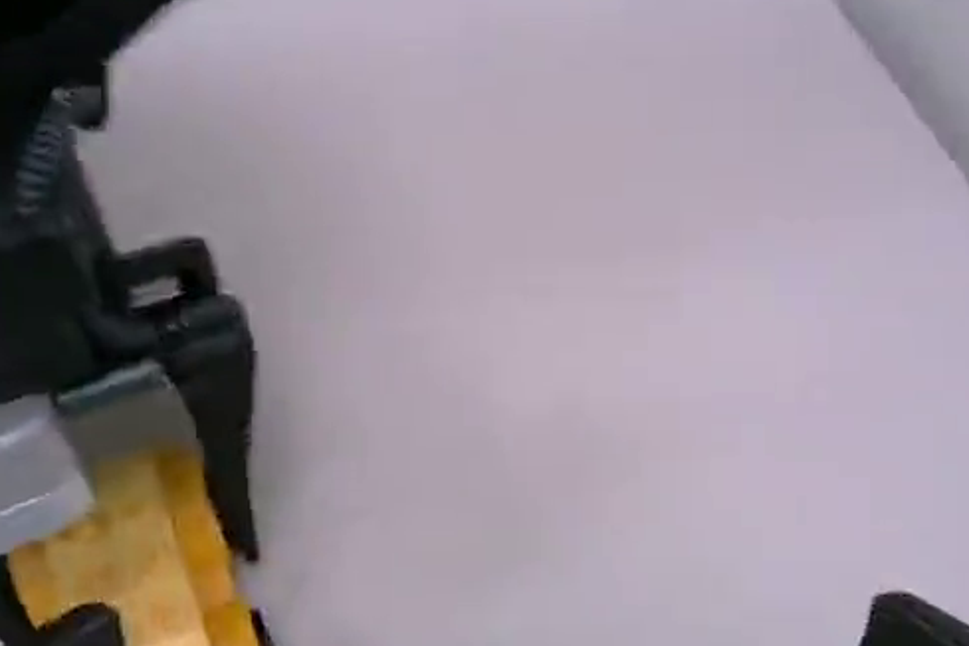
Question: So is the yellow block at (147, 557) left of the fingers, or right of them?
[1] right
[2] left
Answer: 2

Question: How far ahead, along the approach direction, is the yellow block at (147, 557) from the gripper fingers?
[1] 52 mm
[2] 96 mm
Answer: 2

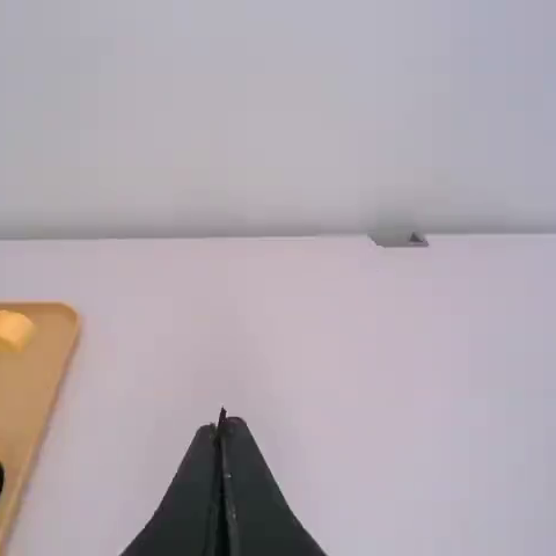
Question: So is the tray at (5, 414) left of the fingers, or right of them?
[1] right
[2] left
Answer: 2

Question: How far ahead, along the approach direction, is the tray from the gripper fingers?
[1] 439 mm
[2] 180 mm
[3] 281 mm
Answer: 2

